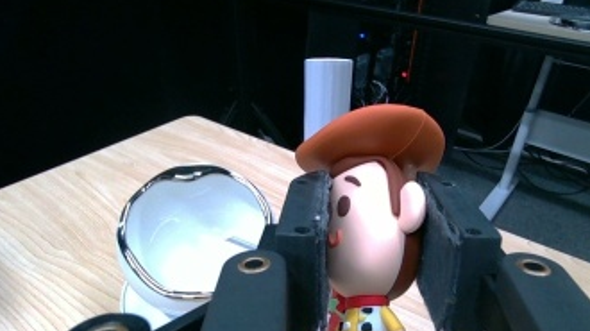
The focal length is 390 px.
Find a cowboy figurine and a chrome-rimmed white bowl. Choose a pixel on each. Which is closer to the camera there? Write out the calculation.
Cowboy figurine: at (379, 144), depth ≈ 10.0 cm
Chrome-rimmed white bowl: at (195, 215), depth ≈ 37.6 cm
Compare the depths: 10.0 < 37.6
Answer: cowboy figurine
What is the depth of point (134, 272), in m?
0.296
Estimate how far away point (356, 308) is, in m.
0.091
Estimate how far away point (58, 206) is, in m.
0.489
